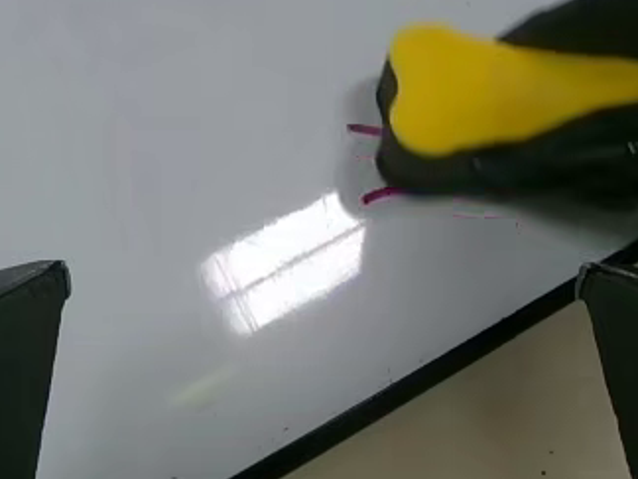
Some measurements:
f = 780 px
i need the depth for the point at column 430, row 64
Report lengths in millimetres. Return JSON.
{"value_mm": 175}
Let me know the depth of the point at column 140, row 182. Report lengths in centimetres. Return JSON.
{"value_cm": 16.7}
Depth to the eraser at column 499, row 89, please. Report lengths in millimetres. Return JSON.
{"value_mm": 176}
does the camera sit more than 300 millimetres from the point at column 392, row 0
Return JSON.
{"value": false}
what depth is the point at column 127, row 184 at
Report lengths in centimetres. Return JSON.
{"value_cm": 16.6}
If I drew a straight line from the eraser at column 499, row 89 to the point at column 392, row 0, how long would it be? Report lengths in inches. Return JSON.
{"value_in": 1.8}
